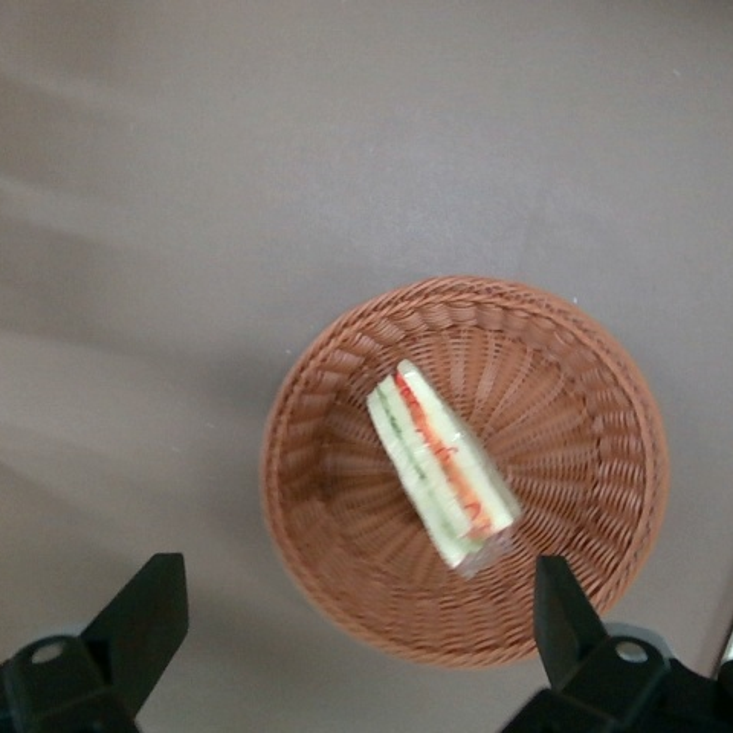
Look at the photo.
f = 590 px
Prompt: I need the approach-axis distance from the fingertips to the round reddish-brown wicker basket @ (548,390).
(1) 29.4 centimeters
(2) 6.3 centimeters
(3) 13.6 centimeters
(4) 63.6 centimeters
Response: (1) 29.4 centimeters

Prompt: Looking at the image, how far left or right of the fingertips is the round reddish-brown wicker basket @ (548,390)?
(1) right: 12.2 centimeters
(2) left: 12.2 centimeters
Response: (1) right: 12.2 centimeters

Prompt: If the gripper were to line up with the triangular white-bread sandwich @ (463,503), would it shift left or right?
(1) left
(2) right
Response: (2) right

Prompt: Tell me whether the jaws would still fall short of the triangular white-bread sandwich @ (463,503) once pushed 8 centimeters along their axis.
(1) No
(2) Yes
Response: (2) Yes

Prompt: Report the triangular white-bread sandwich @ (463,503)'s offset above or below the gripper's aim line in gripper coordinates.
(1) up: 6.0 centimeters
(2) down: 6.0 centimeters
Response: (2) down: 6.0 centimeters

